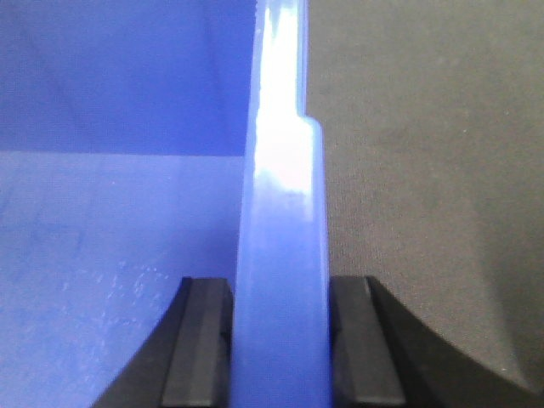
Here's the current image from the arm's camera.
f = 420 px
Measured from the camera, the bin at (284, 221) is 108 mm away.
The distance from the bin at (284, 221) to point (330, 207) is 264 mm.
Point (330, 207) appears at a camera distance of 368 mm.
Of point (195, 184) and point (73, 35), the one in front from the camera's view is point (73, 35).
Between point (87, 199) and point (121, 366), the object deeper in the scene is point (87, 199).
Between point (169, 338) and point (159, 185), the one closer to the camera is point (169, 338).
Point (195, 184) and point (169, 338) sit about 230 mm from each other.
Measured in 3D, the distance from point (121, 366) to point (73, 35) is 192 mm.
